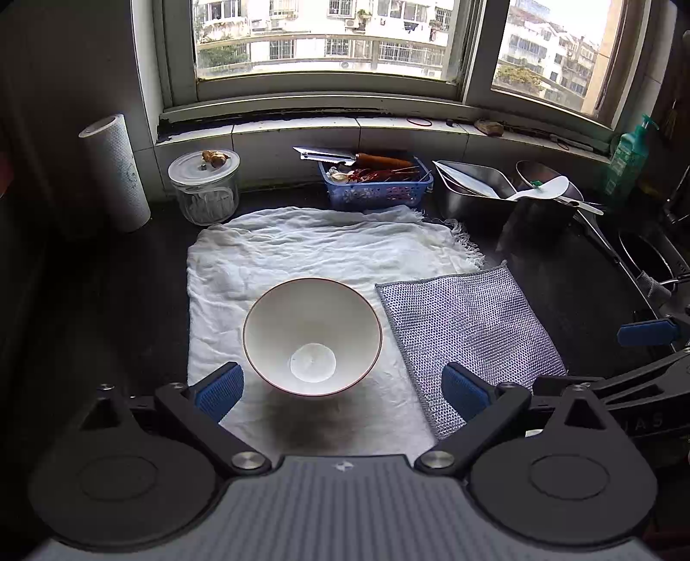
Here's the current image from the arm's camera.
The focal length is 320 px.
Please tell me whether the knife at (384, 162) or the white bowl at (312, 335) is farther from the camera.

The knife lies farther out.

Please tell me whether the steel tray at (467, 206) or the paper roll at (115, 173) is farther from the camera.

The steel tray lies farther out.

Please tell me whether pixel (143, 355) or the white towel at (327, 250) is farther from the camera.

The white towel at (327, 250) lies farther out.

